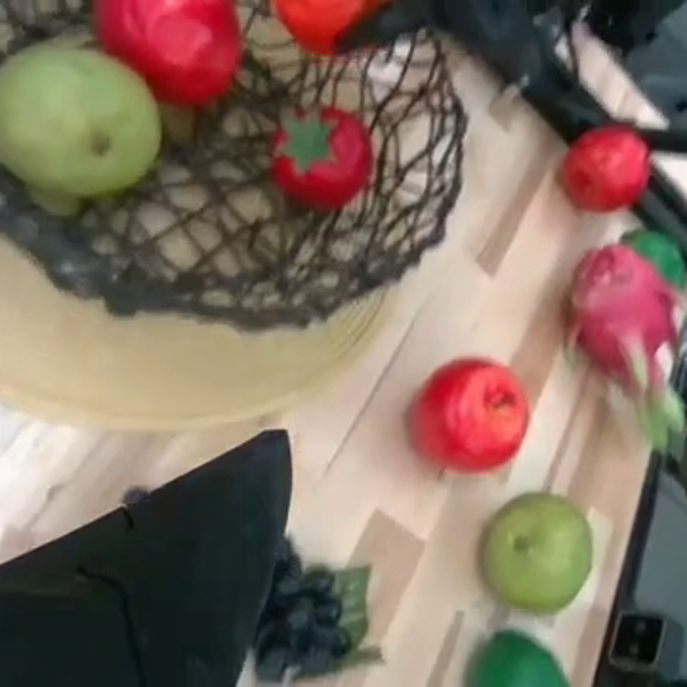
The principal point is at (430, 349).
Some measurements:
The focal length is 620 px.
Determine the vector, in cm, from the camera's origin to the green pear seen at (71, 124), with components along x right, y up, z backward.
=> (-17.2, 10.8, -29.3)
